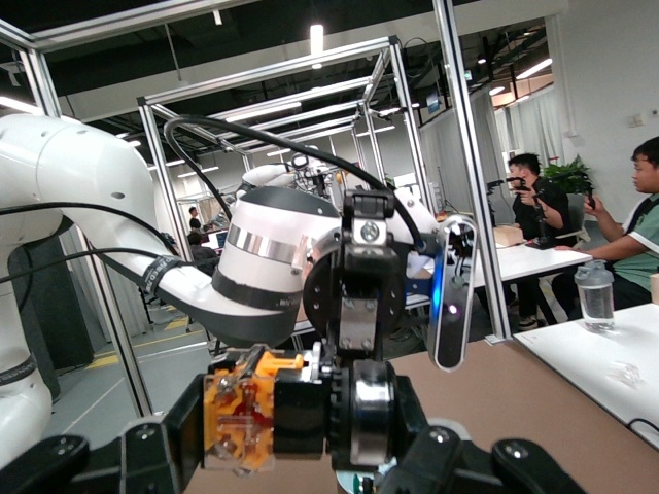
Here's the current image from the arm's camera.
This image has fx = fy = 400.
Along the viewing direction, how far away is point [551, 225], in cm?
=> The depth is 226cm.
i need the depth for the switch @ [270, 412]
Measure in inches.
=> 5in, roughly.
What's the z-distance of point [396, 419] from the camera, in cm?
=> It's roughly 13cm from the lens.
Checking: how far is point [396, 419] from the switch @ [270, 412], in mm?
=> Close to 42mm.
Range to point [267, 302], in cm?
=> 36cm.
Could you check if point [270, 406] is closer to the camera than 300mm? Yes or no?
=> Yes
